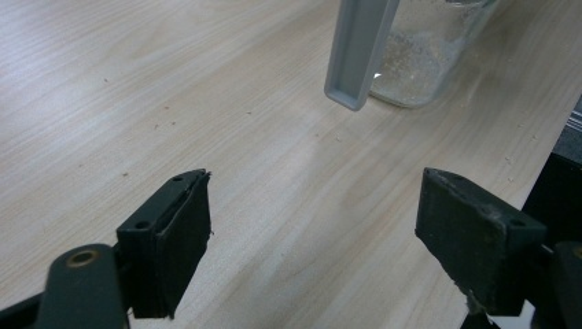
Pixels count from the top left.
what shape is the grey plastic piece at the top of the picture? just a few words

long, narrow bar with rounded corners

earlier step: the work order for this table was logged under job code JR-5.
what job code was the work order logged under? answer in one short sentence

the work order was logged under job code JR-5.

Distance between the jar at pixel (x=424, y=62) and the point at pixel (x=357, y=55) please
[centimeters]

7.0cm

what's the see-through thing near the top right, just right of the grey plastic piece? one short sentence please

it's a clear container that looks like glass, partly cut off by the top of the picture.

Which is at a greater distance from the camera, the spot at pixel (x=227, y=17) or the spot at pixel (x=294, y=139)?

the spot at pixel (x=227, y=17)

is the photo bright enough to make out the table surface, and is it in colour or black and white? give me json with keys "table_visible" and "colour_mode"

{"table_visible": true, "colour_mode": "colour"}

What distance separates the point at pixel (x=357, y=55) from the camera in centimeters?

13.1cm

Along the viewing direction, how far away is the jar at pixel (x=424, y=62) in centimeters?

17.8cm

